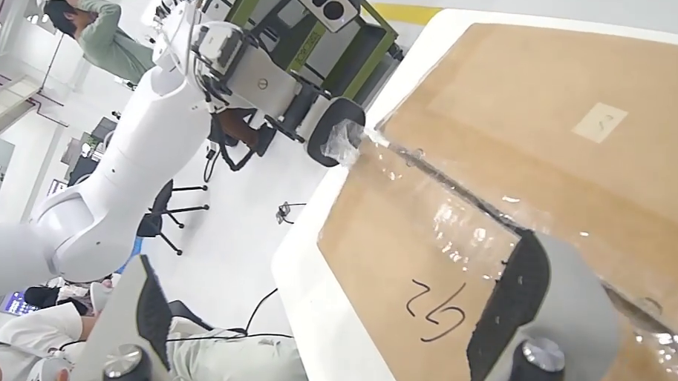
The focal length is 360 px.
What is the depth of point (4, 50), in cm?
485.1
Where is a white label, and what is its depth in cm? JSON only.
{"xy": [602, 119], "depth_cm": 17.4}
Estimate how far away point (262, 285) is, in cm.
204.5
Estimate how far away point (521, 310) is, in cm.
8.1
